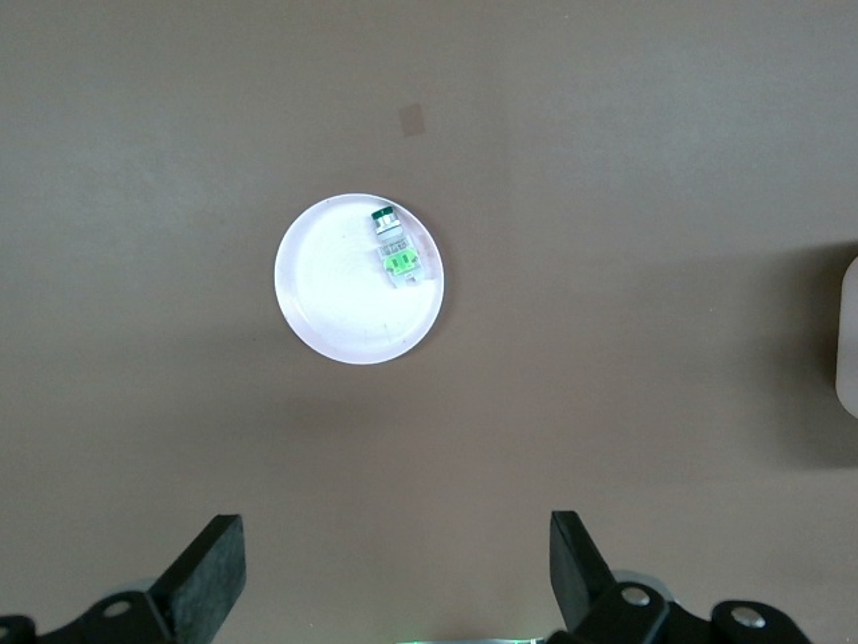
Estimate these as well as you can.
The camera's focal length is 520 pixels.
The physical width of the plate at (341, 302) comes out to 18.5cm.
